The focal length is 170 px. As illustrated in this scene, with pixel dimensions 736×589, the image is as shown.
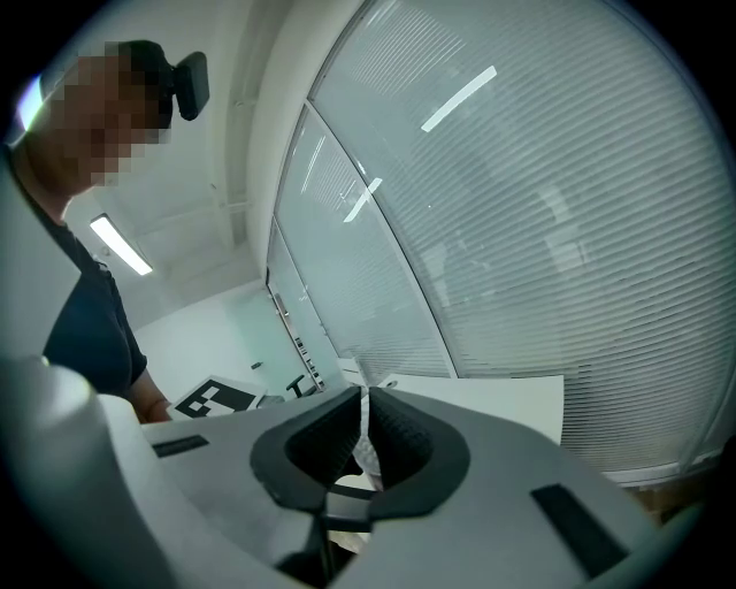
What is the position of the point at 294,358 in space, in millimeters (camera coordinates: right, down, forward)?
(-1280, 1053, 2753)

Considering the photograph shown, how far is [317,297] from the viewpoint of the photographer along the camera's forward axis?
128.3cm

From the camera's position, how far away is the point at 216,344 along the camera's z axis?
2.344 meters

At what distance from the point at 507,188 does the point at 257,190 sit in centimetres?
218.4

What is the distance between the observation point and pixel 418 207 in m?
0.522

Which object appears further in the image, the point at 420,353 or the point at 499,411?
the point at 420,353

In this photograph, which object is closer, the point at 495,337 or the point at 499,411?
the point at 499,411

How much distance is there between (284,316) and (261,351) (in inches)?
28.36

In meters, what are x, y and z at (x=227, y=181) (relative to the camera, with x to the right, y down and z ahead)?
(-1.709, -1.384, 1.506)

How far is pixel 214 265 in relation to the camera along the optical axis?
8.267ft

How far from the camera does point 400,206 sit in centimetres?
56.3

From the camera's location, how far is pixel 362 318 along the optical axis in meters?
0.955

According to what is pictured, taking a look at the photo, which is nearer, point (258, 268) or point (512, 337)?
point (512, 337)

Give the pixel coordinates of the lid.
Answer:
(365, 435)

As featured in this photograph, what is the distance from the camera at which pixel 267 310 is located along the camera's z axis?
8.994 feet

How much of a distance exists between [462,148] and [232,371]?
11.998ft

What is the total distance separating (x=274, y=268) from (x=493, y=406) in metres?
2.293

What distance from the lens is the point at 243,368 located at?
2.436 m
